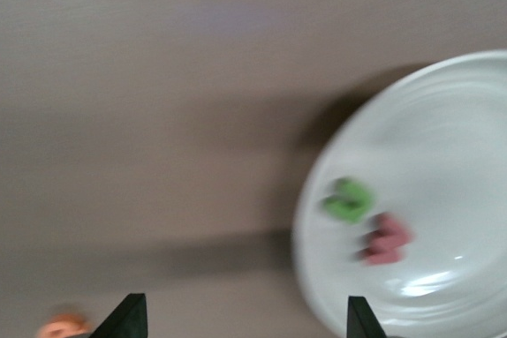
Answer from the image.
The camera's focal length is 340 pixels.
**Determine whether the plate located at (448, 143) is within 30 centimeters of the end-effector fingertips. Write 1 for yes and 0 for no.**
1

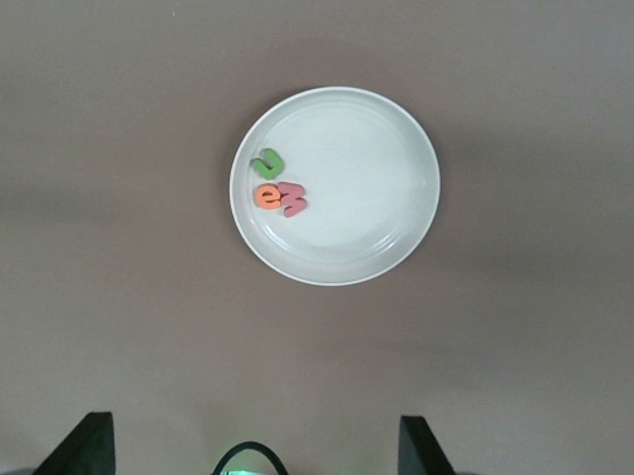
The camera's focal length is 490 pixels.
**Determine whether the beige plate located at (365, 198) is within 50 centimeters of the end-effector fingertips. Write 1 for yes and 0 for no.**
1

